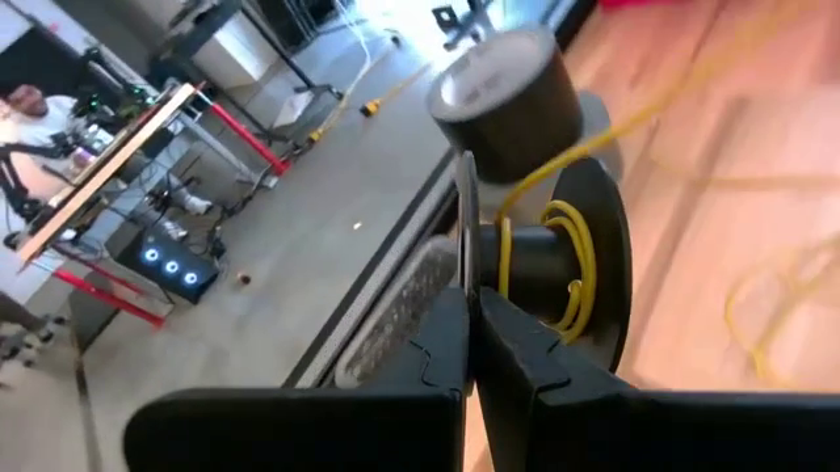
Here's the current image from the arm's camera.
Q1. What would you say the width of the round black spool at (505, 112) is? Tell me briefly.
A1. To grasp the round black spool at (505, 112), the gripper must open about 0.097 m.

